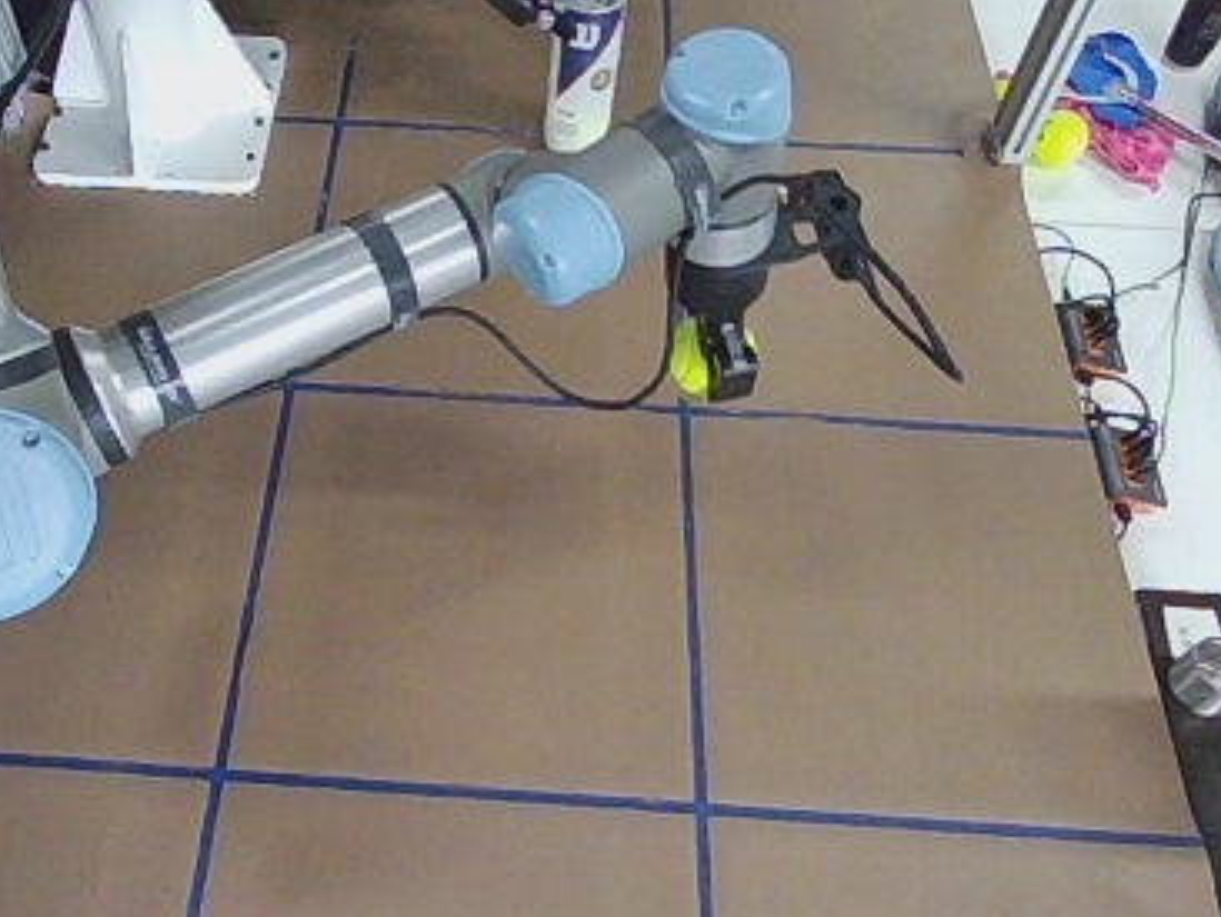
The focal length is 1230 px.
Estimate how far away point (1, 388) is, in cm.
60.2
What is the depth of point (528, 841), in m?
0.988
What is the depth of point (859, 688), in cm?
106.7
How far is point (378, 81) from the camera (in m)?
1.526
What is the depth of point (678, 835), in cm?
99.4
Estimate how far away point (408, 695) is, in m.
1.060
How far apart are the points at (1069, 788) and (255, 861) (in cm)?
66.8
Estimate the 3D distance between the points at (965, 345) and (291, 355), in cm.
80.8
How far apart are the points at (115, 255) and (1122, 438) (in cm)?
109.5
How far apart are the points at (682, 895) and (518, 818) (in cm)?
14.0
